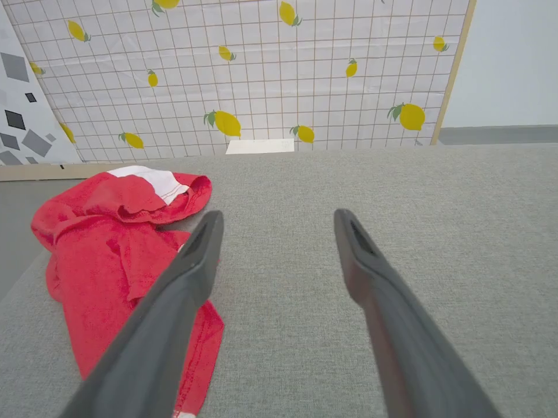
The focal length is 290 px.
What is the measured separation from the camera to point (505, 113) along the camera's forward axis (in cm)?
103.5

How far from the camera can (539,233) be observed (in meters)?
0.277

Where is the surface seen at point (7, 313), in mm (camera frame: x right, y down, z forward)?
(-266, 103, 260)

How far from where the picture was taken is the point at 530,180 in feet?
1.138

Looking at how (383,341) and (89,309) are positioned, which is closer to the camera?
(383,341)

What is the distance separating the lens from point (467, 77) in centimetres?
95.5

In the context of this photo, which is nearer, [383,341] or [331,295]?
[383,341]

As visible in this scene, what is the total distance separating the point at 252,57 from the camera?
782mm

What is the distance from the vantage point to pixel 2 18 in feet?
2.282

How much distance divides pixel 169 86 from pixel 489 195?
2.778 feet

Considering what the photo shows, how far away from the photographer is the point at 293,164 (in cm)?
41.3

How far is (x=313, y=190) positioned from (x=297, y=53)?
1.938 feet

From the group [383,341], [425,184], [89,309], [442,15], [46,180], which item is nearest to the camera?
[383,341]

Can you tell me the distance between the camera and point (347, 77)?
2.671 feet

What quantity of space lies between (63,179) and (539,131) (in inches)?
73.64

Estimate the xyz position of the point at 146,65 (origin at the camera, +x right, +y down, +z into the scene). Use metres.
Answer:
(-0.387, -0.421, 0.794)

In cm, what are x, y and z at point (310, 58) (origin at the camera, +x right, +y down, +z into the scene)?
(8.7, -42.5, 78.4)

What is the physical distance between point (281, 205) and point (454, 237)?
178 mm

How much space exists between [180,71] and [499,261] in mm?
862

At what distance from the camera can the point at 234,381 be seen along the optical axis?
0.198 m

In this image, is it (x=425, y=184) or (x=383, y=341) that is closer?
(x=383, y=341)

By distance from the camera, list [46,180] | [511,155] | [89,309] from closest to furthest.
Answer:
[89,309] → [511,155] → [46,180]

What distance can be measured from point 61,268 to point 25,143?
1.102 metres
